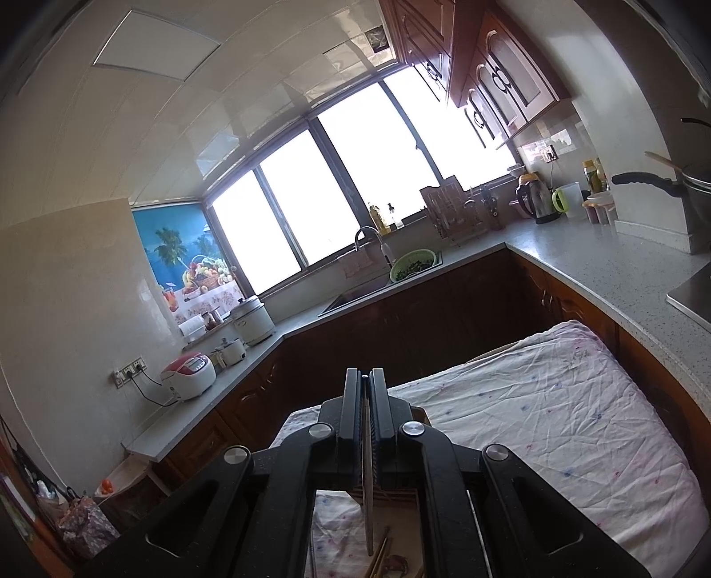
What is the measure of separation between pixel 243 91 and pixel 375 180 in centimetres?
120.0

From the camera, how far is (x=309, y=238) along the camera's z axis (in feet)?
7.50

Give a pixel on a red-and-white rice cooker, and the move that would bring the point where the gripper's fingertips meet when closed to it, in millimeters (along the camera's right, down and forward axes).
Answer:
(189, 374), offset (-882, 316, 1045)

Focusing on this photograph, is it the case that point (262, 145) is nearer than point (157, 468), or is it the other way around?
point (157, 468)

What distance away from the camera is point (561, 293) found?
683 mm

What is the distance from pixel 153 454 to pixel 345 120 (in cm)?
247.8

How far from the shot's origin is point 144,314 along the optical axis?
136.5 cm

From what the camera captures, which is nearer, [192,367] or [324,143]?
[192,367]

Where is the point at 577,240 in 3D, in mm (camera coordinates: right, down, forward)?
(755, -226, 714)

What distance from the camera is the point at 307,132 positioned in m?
1.96

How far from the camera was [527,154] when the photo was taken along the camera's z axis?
1436 mm

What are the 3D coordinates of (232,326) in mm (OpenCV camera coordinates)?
(-1045, 169, 2045)

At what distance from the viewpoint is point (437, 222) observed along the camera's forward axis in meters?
1.62

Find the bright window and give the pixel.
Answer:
[356, 178]

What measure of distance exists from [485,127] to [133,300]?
2.43m

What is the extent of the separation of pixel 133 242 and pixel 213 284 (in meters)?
0.89

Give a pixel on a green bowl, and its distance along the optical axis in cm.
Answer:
(413,262), 168.3 cm

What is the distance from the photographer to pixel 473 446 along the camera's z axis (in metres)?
0.36

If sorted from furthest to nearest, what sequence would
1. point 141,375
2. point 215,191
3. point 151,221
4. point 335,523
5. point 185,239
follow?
point 215,191
point 185,239
point 151,221
point 141,375
point 335,523

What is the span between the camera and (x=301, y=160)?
2067 millimetres
